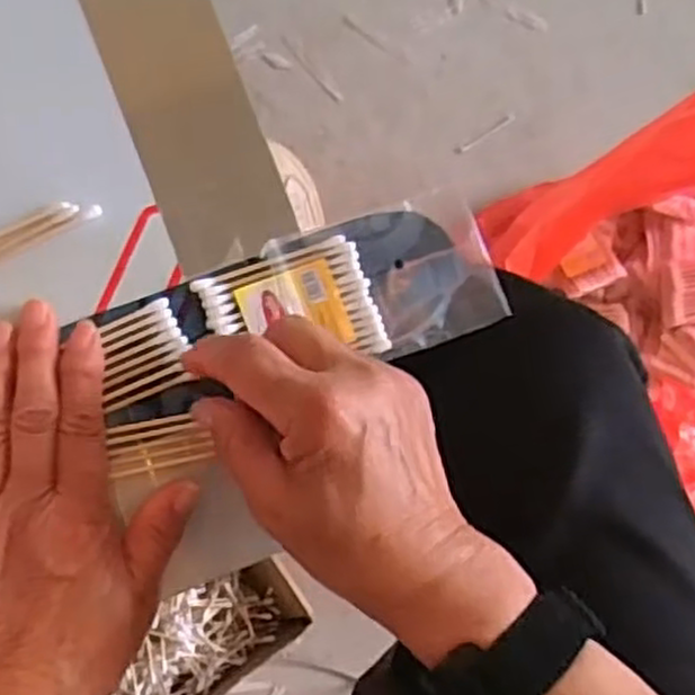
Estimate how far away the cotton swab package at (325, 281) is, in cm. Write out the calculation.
Edges: (103, 409), (488, 252)
Physical span ≈ 18.4 cm
Span in the image = √((488 − 103)² + (409 − 252)²) = 416 px
Focal length ≈ 840 px
Distance = focal length × physical span ÷ span in the image = 840 × 18.4 ÷ 416 = 37.2 cm
